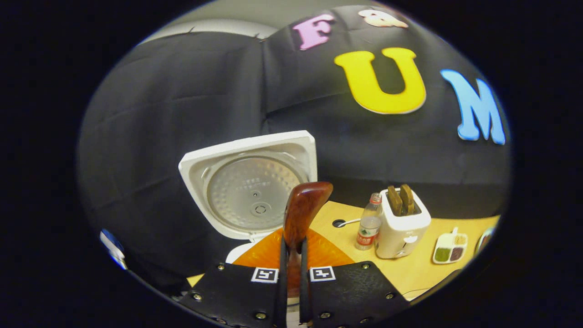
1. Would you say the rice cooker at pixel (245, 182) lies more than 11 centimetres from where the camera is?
yes
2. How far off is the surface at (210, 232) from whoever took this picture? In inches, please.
31.2 inches
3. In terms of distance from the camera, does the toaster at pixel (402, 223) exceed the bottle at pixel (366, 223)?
no
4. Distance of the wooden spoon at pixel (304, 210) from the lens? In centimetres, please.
9.1 centimetres
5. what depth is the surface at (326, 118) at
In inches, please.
22.4 inches
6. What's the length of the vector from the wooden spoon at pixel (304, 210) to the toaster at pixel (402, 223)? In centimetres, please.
32.3 centimetres
